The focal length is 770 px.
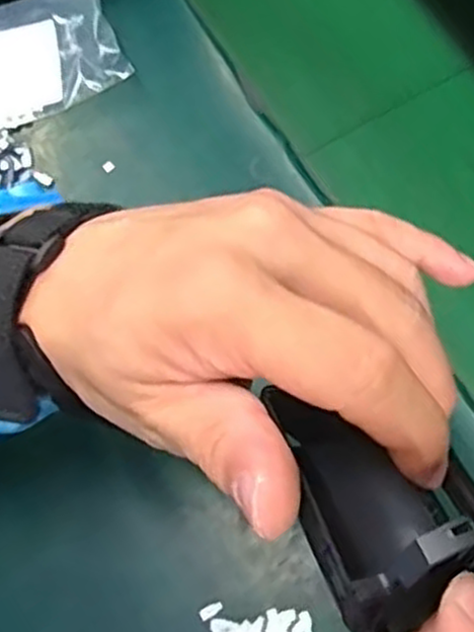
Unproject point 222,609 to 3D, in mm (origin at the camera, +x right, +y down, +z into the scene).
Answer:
(-6, 141, 387)

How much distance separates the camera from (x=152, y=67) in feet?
1.569

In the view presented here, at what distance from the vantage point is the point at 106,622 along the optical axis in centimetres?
39.3

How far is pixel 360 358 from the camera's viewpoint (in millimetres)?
185

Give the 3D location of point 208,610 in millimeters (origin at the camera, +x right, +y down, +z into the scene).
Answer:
(-12, 141, 387)

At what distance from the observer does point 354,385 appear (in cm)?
18.4

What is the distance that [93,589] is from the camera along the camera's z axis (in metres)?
0.400

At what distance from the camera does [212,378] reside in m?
0.209

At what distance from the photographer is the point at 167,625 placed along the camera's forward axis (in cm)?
38.8

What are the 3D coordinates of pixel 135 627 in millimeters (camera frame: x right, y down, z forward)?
(-47, 149, 390)

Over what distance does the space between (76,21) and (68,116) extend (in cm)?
6.9

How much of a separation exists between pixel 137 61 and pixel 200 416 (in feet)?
1.111

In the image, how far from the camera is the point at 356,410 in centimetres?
18.8

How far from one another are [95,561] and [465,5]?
55.6cm

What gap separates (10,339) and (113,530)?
193mm

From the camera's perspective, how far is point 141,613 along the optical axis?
39.2 centimetres
